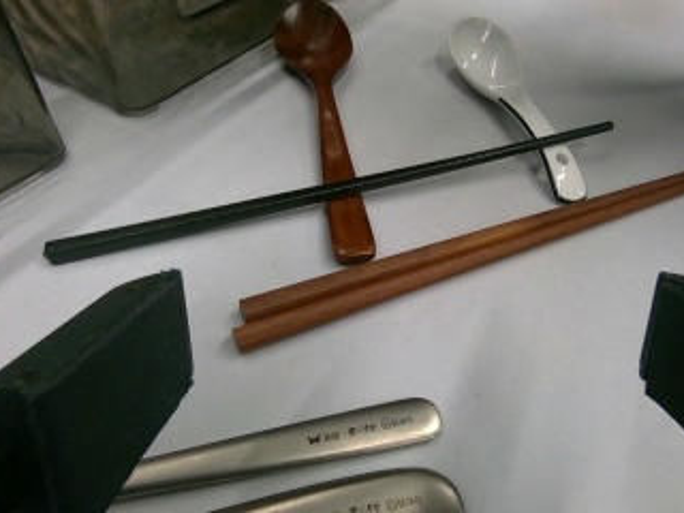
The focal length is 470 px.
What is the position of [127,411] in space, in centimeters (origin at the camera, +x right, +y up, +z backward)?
(-3.2, -2.3, -7.1)

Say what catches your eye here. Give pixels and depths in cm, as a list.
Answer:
- wooden spoon (328, 118): 21.1 cm
- white ceramic spoon (514, 90): 24.0 cm

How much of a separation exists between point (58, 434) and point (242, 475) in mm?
72

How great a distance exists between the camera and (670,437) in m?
0.14

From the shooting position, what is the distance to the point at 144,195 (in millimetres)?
183

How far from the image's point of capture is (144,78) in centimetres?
20.6

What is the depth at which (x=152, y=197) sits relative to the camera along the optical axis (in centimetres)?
18.3

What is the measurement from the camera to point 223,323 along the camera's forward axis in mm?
150

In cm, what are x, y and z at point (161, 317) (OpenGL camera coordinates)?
(-2.9, -1.0, -7.7)

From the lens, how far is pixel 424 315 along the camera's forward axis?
15.8cm

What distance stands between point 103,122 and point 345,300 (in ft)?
0.46

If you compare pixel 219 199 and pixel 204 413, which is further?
pixel 219 199

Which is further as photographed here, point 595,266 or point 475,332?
point 595,266

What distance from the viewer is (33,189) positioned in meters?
0.18

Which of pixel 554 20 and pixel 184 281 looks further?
pixel 554 20

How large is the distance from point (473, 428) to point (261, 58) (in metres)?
0.22

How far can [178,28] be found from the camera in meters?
0.21
